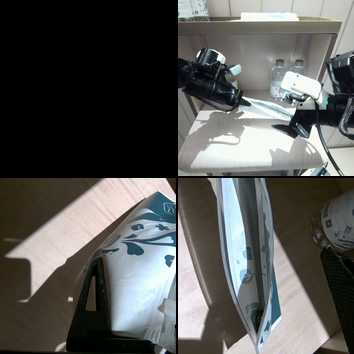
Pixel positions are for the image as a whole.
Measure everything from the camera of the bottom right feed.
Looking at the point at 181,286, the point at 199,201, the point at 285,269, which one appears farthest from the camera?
the point at 285,269

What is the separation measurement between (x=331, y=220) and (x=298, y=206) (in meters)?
0.05

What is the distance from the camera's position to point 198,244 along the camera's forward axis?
250mm

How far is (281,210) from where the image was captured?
0.32 m

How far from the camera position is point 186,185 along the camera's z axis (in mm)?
254

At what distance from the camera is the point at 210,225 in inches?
10.29

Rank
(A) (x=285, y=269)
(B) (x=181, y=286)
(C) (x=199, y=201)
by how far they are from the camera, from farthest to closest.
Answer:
(A) (x=285, y=269)
(C) (x=199, y=201)
(B) (x=181, y=286)

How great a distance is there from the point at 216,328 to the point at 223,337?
0.01 meters

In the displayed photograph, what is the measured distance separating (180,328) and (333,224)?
21.2 cm

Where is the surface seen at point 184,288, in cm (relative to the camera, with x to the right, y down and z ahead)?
(-8.2, 2.3, 23.4)

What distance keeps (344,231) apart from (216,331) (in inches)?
7.26

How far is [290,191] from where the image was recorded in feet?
1.10

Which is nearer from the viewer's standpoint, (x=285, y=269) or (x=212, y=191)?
(x=212, y=191)

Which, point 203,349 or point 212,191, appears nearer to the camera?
point 203,349

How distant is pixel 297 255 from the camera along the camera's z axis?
1.057ft

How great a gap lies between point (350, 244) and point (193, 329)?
20.8 centimetres

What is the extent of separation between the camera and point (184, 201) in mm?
249

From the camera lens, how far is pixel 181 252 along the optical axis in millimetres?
238

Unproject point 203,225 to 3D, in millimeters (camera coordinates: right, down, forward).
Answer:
(-69, -44, 257)

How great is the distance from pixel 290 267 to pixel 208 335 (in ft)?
0.44

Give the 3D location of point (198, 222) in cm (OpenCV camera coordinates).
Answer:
(-7.4, -4.8, 25.4)

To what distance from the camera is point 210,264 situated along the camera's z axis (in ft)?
0.83
